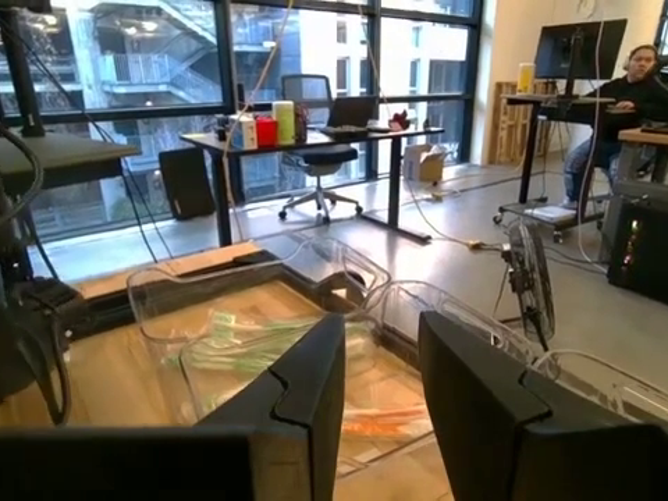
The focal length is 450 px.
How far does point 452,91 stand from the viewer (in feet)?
16.149

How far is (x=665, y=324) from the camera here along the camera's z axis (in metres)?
2.104

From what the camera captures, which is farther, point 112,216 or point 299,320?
point 112,216

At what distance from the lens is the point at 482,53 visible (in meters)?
4.832

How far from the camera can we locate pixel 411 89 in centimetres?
461.3

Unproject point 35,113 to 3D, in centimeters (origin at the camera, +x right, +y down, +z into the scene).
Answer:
(-82.3, -37.8, 125.2)

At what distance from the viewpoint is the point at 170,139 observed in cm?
348.2

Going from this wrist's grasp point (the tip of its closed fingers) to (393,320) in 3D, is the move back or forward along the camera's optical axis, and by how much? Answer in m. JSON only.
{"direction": "forward", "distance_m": 0.414}

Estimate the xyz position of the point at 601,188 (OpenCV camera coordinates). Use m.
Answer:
(2.082, -0.481, 3.422)

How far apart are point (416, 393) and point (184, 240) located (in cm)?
301.2

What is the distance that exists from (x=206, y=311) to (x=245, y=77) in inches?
132.09

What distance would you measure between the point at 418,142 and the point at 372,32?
1178 mm

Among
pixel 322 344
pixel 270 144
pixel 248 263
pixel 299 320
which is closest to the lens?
pixel 322 344

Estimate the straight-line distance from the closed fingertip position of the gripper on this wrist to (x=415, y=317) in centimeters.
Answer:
41.4

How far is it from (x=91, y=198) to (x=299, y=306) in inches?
126.34

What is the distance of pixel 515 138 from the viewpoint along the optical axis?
5164mm

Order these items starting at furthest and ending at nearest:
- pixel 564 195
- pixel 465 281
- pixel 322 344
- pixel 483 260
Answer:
pixel 564 195, pixel 483 260, pixel 465 281, pixel 322 344

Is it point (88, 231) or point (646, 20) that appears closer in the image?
point (88, 231)

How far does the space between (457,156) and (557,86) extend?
1.870 metres

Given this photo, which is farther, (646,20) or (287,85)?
(646,20)

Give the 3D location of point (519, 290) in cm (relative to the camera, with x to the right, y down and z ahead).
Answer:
(77.2, 16.5, 184.7)

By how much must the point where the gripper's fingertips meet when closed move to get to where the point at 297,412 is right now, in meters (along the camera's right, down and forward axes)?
(-0.018, 0.003, -0.049)

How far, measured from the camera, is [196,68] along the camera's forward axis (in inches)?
135.79

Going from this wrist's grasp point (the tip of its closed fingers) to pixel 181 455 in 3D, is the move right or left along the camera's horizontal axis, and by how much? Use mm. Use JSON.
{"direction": "left", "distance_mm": 25}

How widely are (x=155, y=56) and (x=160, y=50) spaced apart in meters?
0.058

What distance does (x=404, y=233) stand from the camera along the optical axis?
10.838 ft

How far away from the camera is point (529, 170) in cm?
362.9
